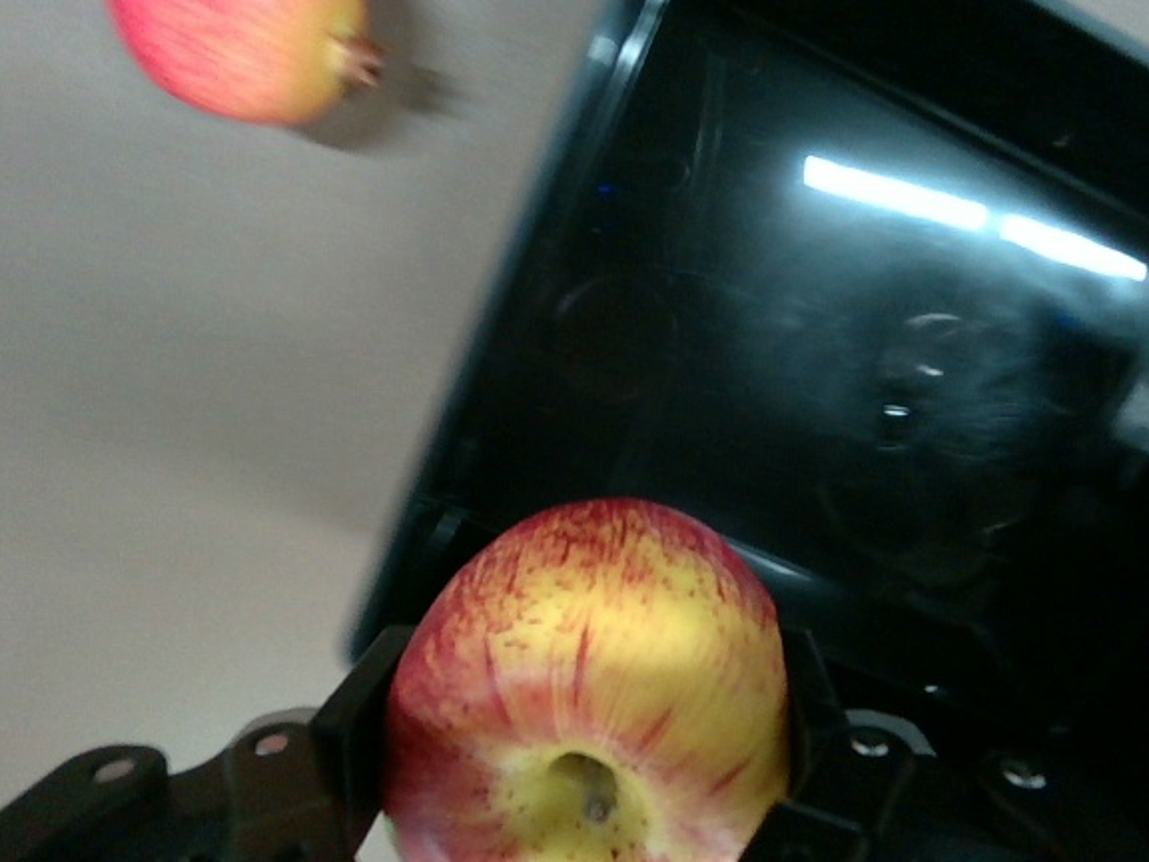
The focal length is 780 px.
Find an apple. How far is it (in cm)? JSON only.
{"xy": [587, 707], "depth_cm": 11.8}
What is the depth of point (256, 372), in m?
0.34
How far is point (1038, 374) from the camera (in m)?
0.33
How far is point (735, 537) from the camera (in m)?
0.35
